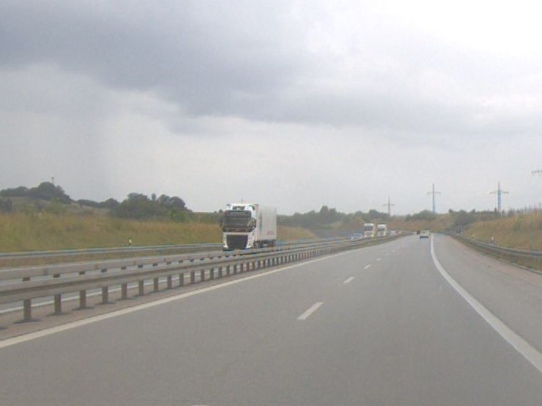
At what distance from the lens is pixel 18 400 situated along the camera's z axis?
11619 millimetres

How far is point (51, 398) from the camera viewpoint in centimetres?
1172

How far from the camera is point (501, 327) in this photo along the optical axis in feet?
68.8

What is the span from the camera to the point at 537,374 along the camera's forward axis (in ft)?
45.0
